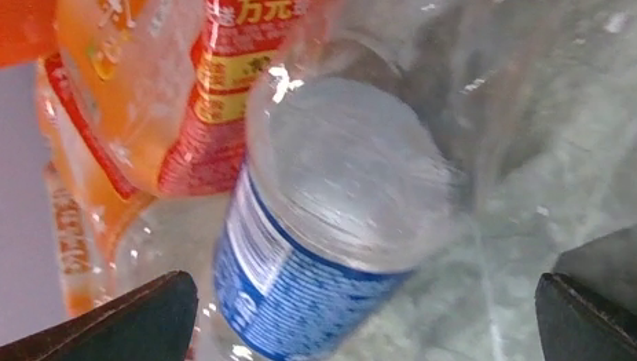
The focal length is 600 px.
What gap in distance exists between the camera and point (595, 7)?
11.7 cm

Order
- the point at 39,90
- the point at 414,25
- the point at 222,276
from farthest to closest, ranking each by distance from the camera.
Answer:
the point at 39,90 → the point at 222,276 → the point at 414,25

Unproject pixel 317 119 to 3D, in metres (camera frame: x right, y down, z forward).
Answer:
(0.000, -0.013, 0.128)

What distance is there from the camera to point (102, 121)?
0.685ft

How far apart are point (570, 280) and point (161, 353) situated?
0.297 ft

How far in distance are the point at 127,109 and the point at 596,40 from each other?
14.2cm

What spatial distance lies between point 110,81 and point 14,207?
633mm

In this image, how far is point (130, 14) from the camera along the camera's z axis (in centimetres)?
20.1

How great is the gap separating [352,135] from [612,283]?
2.70 inches

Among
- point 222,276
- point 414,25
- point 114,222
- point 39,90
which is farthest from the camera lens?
point 39,90

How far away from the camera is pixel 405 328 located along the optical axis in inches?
8.41

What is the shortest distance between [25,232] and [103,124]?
0.62 m

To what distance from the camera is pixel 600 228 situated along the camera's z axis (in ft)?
0.42

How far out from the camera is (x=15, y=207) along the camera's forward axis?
29.95 inches

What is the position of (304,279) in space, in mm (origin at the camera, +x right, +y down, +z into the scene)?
(-3, 25, 150)

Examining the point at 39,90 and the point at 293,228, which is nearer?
the point at 293,228

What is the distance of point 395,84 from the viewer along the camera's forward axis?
0.382 feet

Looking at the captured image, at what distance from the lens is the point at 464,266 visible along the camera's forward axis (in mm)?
175

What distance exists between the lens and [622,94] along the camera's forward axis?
0.12 meters

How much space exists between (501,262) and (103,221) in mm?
156

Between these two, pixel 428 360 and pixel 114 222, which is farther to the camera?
pixel 114 222

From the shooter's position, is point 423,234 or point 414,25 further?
point 423,234

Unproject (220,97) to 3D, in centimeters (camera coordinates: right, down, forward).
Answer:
(-2.6, -2.2, 16.5)
